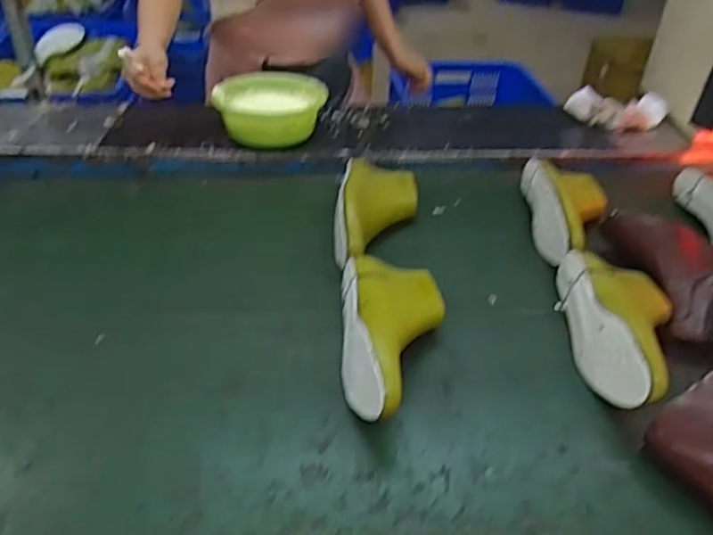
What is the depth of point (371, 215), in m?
0.868
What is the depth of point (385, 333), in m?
0.664
